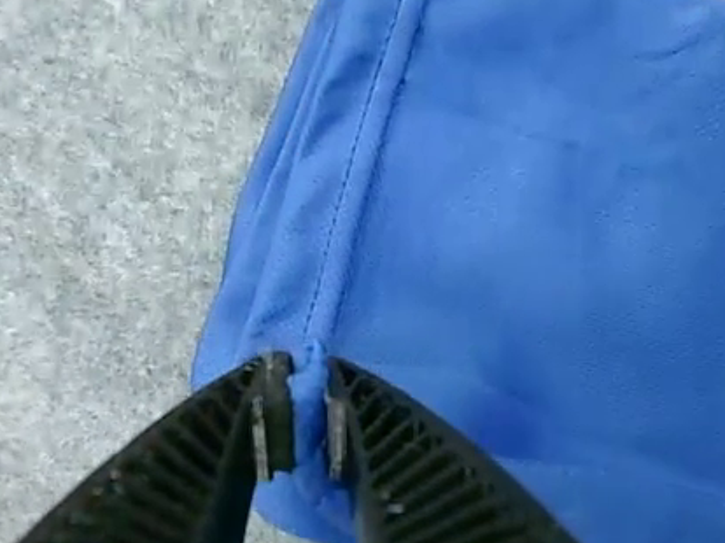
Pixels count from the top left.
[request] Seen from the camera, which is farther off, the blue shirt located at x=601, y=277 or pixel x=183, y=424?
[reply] the blue shirt located at x=601, y=277
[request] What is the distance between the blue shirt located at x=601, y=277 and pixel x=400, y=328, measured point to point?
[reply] about 0.045 m
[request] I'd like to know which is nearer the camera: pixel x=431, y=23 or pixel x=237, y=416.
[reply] pixel x=237, y=416
